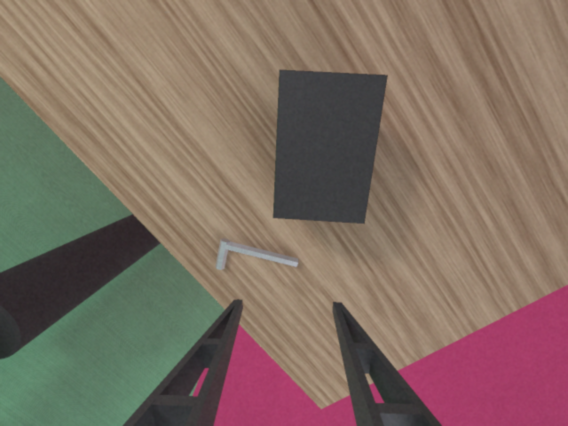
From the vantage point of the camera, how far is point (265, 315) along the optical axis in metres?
0.265

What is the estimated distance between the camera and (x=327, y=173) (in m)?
0.144

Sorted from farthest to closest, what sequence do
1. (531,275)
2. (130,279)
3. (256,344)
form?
(256,344) → (130,279) → (531,275)

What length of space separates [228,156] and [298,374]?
263mm

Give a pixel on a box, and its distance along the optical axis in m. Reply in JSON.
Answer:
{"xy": [326, 144], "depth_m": 0.139}

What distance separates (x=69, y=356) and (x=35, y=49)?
449 mm

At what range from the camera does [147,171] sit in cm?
22.5

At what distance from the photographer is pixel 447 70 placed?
19.2 cm

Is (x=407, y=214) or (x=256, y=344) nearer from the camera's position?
(x=407, y=214)

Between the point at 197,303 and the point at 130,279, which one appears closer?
the point at 130,279

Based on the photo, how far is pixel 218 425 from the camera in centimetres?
156.0

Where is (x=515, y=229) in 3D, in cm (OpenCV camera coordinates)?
(22.0, 1.6, 22.7)

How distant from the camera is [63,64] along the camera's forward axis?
0.201 meters

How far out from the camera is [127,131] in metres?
0.215

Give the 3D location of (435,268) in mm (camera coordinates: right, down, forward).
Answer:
(153, 56, 242)

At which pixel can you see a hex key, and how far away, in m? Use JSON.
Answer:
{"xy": [249, 251], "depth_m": 0.235}

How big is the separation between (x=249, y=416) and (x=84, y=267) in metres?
1.699

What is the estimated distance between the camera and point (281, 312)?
0.263 m

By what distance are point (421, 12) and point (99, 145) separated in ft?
0.953
